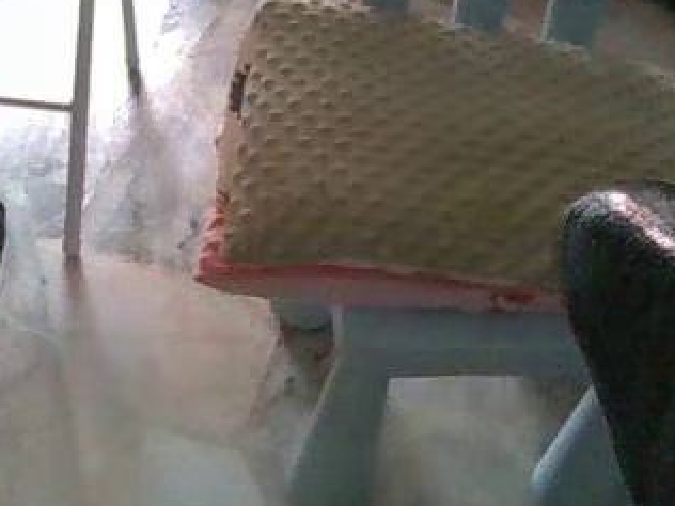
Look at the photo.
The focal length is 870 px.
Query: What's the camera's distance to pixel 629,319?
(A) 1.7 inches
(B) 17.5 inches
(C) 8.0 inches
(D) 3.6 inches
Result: (D)
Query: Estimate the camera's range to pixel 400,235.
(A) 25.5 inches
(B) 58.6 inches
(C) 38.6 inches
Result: (A)
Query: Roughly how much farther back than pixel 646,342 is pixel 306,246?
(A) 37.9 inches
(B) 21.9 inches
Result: (B)
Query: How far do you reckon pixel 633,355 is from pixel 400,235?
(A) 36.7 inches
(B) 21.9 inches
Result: (B)
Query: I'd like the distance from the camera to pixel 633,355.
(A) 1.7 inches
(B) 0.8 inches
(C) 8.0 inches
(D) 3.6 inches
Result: (D)
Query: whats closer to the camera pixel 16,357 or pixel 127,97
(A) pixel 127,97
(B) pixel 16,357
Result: (B)
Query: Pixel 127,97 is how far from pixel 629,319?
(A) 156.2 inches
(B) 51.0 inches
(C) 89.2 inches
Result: (B)
